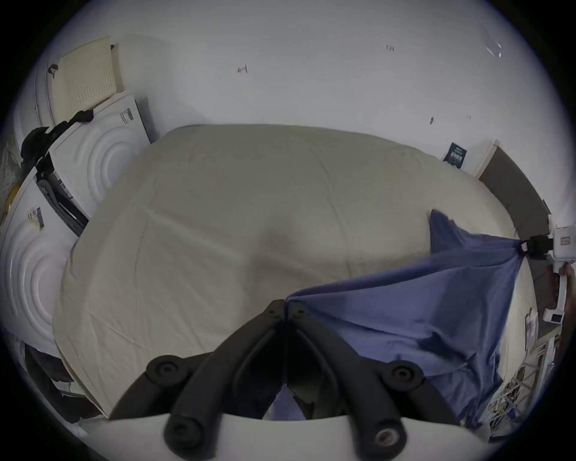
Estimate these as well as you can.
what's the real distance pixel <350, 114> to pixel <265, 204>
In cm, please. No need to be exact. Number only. 68
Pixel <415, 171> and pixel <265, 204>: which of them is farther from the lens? pixel <415, 171>
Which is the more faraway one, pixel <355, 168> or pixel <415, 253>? pixel <355, 168>
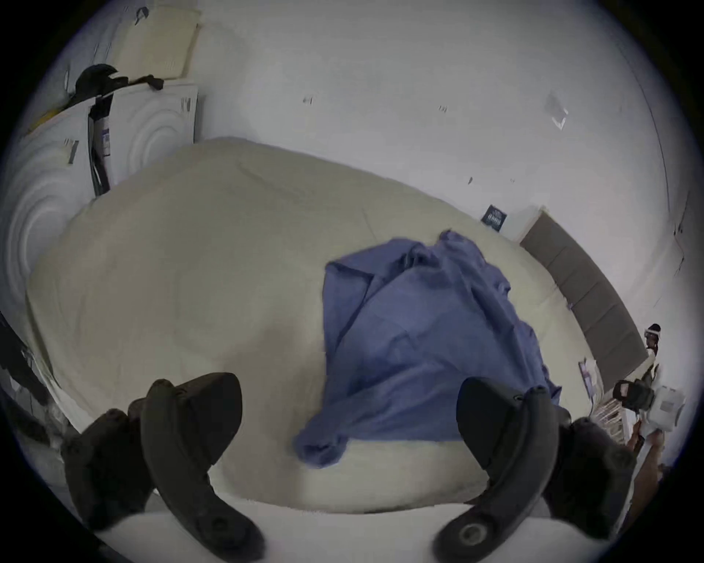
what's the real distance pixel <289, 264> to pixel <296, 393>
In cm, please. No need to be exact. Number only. 20
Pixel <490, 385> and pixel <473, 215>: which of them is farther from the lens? pixel <473, 215>
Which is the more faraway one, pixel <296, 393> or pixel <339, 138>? pixel <339, 138>
